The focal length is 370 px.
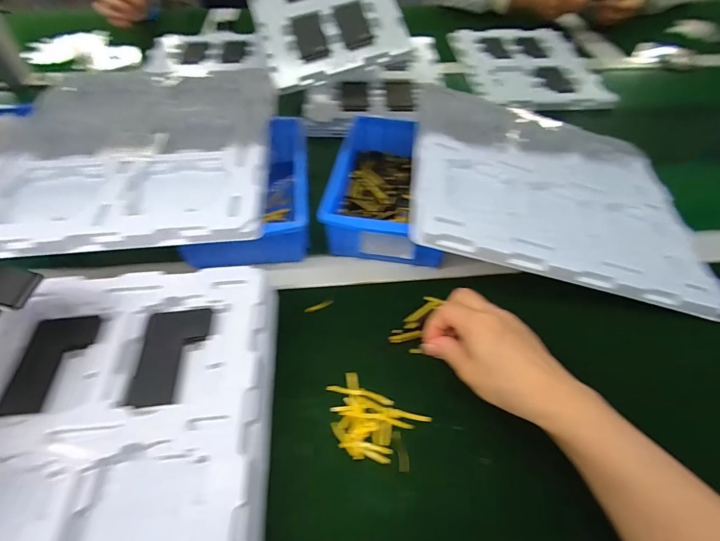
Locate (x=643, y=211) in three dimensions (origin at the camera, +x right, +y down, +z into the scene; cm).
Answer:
(32.8, -6.9, 43.3)

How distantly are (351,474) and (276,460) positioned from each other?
0.194 ft

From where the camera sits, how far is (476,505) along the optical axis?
269 mm

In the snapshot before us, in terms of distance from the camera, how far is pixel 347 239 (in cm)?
39.4

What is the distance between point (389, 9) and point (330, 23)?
0.317 ft

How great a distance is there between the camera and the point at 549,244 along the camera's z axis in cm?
38.2

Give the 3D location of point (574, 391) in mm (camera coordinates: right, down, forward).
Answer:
(149, 84, 259)

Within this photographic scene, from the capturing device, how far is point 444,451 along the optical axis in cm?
29.3

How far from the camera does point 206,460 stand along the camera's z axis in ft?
0.82

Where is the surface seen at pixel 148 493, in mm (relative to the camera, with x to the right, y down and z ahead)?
(-136, 143, 240)

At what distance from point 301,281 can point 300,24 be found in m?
0.46

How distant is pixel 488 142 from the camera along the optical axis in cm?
45.3

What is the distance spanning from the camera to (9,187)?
36.8 cm

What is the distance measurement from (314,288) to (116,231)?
0.19 meters

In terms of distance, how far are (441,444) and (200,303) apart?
0.767ft

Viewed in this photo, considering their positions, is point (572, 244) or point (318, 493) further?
point (572, 244)

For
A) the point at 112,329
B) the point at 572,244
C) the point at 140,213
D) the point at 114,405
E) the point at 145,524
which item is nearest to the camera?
the point at 145,524

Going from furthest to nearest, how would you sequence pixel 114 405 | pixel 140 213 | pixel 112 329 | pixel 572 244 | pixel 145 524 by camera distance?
pixel 572 244
pixel 140 213
pixel 112 329
pixel 114 405
pixel 145 524

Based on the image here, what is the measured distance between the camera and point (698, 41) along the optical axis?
2.779 feet

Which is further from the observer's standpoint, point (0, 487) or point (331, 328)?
point (331, 328)

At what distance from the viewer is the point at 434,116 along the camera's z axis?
45.2 cm

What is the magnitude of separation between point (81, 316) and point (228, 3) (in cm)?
95.1
